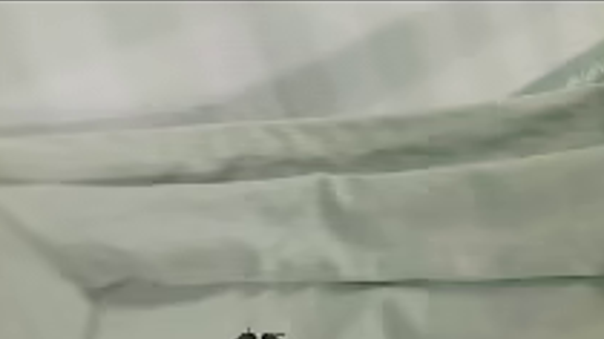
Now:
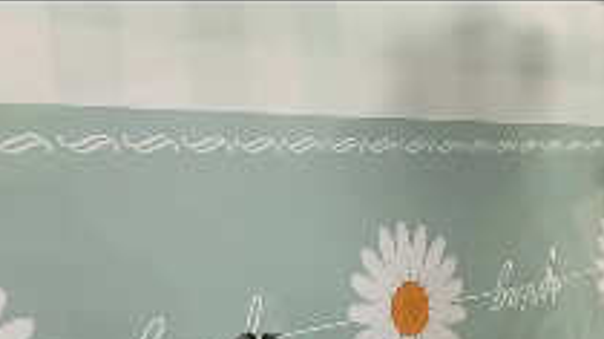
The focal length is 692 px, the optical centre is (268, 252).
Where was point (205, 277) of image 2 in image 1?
out of view
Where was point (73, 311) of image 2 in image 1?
out of view
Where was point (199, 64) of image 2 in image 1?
out of view
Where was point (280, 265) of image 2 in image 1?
out of view
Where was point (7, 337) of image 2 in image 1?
out of view
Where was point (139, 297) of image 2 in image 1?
out of view
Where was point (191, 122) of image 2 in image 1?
out of view
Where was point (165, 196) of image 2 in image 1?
out of view
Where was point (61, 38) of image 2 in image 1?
out of view
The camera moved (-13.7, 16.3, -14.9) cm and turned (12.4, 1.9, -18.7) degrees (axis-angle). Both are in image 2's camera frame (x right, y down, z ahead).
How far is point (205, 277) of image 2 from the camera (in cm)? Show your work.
Same point in image 1: out of view, so can't triangulate
Depth by eye ≈ 37.8 cm
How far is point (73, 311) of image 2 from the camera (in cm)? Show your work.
Same point in image 1: out of view, so can't triangulate
Depth by eye ≈ 33.2 cm
